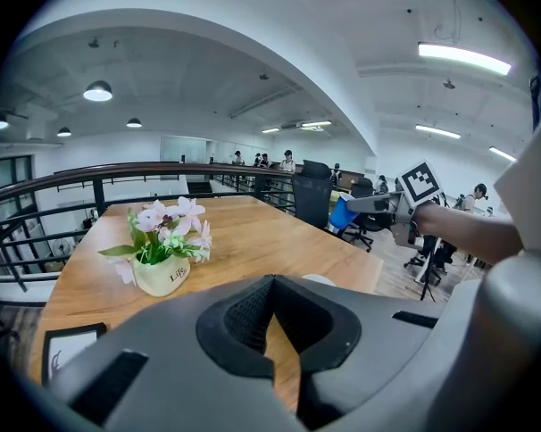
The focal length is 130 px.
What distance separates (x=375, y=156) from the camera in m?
3.839

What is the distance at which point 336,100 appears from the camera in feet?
5.057

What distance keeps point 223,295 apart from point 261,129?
7.057m

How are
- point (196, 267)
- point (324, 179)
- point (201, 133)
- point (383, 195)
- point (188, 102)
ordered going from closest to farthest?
point (383, 195)
point (196, 267)
point (324, 179)
point (188, 102)
point (201, 133)

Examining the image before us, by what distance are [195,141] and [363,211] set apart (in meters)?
6.372

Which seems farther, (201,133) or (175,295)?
(201,133)

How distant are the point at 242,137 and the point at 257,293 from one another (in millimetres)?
6745

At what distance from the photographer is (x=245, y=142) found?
5.776m

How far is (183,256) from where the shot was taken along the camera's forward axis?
22.9 cm

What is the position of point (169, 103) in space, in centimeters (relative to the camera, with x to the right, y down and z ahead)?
(-354.2, -387.2, 316.8)

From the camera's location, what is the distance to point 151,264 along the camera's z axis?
200 mm

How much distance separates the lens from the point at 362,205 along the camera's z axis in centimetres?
24.3

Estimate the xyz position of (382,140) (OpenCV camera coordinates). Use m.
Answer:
(3.946, -2.633, 3.532)

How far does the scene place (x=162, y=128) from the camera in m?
3.633

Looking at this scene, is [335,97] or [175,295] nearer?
[175,295]

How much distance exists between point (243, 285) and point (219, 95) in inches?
221.55

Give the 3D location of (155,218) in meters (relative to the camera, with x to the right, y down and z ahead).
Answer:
(-0.195, 0.005, 0.190)

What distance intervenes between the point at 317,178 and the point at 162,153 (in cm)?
581.8

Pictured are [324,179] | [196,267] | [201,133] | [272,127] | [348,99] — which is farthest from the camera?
[272,127]

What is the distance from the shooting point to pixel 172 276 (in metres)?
0.231

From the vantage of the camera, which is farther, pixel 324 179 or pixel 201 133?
pixel 201 133

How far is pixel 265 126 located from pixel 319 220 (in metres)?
6.175

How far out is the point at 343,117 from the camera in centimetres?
191.7
